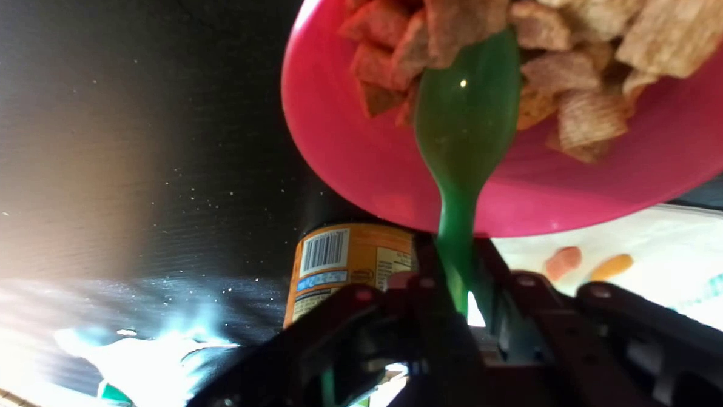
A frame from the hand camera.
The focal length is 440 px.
Of the point at (48, 173) and the point at (593, 356), the camera is farther from the point at (48, 173).
The camera is separated from the point at (76, 155) by 21.7 cm.
From the lens, the orange can at (345, 261) is about 22.6 cm away.
The range from the camera to the point at (669, 213) is 21.6 cm.
In this photo, of the point at (428, 403) and the point at (148, 222), the more distant one is the point at (148, 222).
